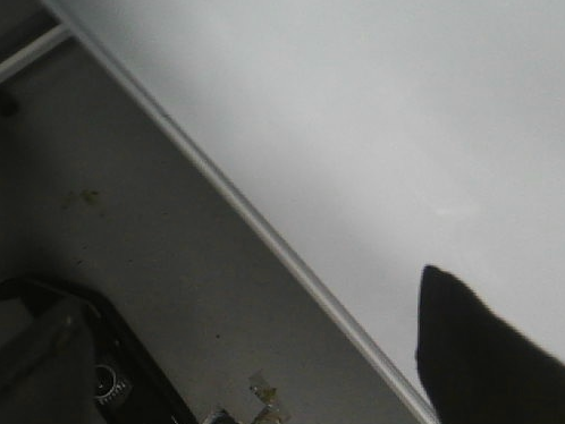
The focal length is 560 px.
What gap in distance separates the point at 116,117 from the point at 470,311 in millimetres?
1208

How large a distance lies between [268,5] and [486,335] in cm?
31.1

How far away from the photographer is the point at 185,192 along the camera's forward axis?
117.5 cm

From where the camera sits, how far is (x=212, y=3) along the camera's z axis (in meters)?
0.389

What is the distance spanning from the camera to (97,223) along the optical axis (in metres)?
1.145

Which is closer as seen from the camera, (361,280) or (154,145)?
(361,280)

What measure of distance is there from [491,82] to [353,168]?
10.5 centimetres

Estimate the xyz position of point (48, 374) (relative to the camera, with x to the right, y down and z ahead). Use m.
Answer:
(-0.038, 0.026, 0.091)

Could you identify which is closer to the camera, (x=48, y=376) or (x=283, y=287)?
(x=48, y=376)

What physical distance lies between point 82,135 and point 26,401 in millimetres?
1203

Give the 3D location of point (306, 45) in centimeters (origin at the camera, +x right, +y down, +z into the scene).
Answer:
(1.6, -10.7, 35.5)

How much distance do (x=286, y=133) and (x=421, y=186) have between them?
4.09 inches

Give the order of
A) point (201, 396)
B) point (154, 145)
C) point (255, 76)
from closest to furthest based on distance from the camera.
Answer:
point (255, 76), point (201, 396), point (154, 145)

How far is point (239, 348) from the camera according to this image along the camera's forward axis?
3.552ft

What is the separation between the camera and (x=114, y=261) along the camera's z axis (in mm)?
1124

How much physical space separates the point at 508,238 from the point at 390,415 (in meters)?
0.820

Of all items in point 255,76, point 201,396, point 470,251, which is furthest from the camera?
point 201,396

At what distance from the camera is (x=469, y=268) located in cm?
34.5

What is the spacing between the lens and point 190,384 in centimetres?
106.0

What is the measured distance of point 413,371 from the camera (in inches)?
15.99

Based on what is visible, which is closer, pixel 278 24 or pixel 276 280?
pixel 278 24

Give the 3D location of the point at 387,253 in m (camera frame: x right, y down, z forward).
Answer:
(0.070, 0.027, 0.380)

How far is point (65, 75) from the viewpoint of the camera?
1.241m
